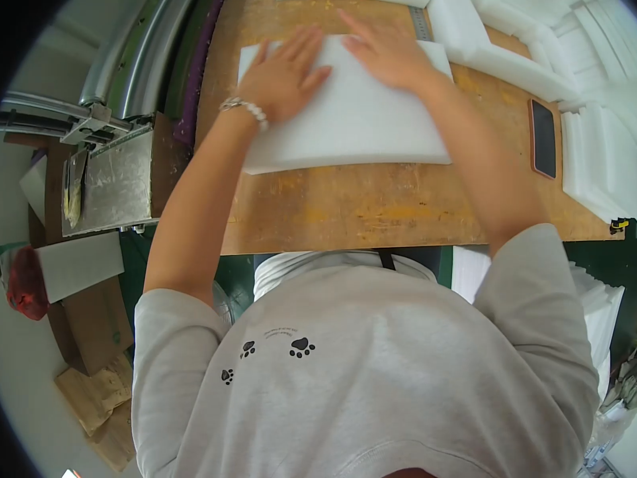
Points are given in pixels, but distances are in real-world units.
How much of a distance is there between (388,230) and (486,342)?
227mm

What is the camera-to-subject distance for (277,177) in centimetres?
35.3

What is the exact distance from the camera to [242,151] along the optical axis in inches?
9.54

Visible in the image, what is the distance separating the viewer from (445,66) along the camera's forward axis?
0.25 meters

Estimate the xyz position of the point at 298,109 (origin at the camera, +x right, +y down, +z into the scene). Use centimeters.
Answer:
(-2.7, -15.4, 26.2)

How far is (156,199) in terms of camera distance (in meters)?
0.28

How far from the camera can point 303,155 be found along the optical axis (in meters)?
0.29

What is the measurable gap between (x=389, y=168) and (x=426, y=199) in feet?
0.24

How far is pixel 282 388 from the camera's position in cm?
14.7

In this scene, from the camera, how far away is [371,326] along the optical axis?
0.18 meters

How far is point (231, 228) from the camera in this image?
36.5 centimetres

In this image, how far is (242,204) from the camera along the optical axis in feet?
1.18

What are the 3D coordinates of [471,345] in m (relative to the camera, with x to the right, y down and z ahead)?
(0.118, 0.083, 0.150)

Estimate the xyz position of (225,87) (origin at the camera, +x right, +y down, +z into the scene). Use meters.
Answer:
(-0.164, -0.258, 0.337)

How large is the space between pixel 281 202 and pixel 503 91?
0.48 metres
